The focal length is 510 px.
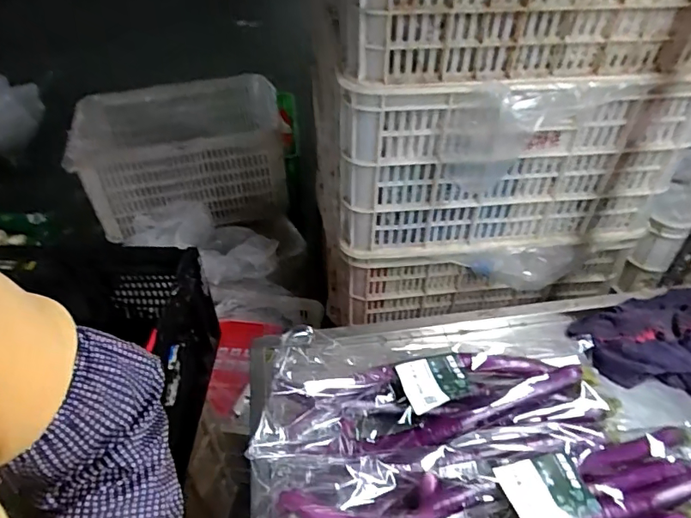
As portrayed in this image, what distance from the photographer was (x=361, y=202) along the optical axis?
87.7 centimetres

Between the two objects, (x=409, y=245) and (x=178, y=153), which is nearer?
(x=409, y=245)

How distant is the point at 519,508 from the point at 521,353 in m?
0.233

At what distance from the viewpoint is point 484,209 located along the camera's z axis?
914 millimetres

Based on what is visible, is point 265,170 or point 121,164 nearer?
point 121,164

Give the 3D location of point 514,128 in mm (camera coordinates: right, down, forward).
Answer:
(243, -188, 728)

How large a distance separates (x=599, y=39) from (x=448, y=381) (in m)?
0.544

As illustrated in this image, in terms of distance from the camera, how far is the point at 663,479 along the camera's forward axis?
50.1cm

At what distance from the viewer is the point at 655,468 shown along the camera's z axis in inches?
20.04

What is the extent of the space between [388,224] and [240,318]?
68.7 centimetres

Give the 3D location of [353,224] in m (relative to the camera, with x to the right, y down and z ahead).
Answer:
(0.014, -0.064, 0.932)

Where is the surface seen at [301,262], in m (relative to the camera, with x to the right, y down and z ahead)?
(-0.140, 0.012, 1.617)

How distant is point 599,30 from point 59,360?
0.786 metres

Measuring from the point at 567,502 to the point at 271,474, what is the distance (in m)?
0.281

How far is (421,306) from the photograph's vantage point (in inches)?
42.18

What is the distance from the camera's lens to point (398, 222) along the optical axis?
90.2 cm

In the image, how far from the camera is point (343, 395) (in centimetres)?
55.0

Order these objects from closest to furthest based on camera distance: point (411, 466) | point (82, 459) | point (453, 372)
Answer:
point (82, 459) → point (411, 466) → point (453, 372)

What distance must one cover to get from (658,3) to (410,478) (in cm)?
72.2

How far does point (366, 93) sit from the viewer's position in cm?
71.4

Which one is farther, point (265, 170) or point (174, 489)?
point (265, 170)

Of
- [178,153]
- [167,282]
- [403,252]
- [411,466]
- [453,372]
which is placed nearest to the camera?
[411,466]

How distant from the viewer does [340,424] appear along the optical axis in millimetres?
551
